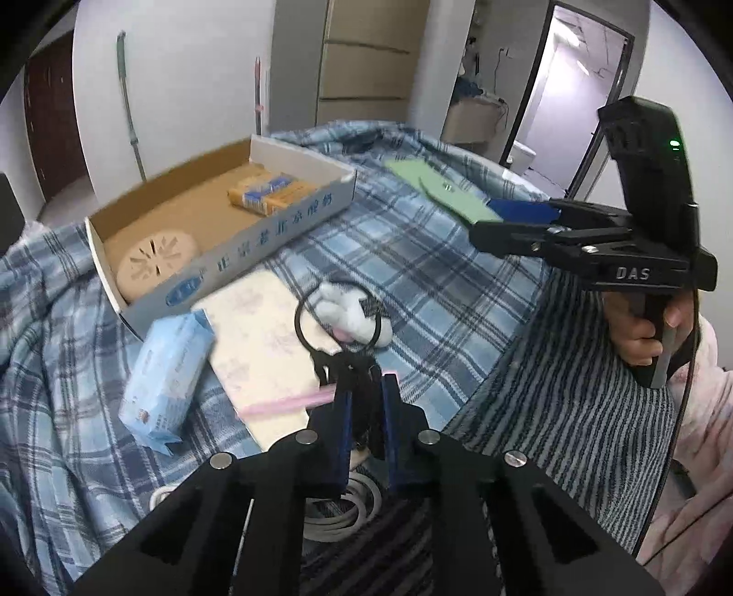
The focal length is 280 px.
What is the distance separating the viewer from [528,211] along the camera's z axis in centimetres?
18.4

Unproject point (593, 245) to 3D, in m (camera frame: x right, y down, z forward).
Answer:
(0.104, -0.029, 0.095)

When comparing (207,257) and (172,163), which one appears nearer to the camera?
(207,257)

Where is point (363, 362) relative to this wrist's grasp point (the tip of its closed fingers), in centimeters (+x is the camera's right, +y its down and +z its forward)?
(-0.1, -1.1, -0.5)

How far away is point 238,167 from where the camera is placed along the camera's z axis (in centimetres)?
31.7

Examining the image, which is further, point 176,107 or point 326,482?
point 176,107

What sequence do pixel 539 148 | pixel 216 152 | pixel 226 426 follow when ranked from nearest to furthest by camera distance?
pixel 226 426 < pixel 216 152 < pixel 539 148

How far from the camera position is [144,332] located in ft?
0.470

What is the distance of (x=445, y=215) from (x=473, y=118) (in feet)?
6.501

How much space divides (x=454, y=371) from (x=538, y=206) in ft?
0.469

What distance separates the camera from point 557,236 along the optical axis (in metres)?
0.114

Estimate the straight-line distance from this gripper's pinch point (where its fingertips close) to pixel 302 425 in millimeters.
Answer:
41

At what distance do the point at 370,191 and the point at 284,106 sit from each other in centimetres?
113.8

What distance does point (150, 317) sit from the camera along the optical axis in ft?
0.470

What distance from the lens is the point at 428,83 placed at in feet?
3.786

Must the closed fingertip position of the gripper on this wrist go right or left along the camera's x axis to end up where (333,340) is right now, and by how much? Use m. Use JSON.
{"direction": "left", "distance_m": 0.020}

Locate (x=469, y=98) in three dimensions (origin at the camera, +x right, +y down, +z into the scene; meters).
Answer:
(0.689, -1.407, 1.394)

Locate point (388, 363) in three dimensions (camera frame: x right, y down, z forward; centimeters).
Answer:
(1.4, 3.4, 17.5)

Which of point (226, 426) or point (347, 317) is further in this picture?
point (347, 317)

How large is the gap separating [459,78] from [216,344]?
77.78 inches

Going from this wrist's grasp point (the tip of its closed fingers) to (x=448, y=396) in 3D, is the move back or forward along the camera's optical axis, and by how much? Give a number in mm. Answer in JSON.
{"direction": "forward", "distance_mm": 33}

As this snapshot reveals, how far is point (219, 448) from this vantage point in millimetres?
124

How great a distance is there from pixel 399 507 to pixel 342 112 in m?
1.225

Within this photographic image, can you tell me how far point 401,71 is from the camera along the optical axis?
3.036 ft

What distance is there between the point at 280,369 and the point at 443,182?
16.3 cm

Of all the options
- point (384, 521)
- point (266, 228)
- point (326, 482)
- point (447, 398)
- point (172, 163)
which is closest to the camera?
point (326, 482)

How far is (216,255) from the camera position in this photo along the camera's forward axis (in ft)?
0.557
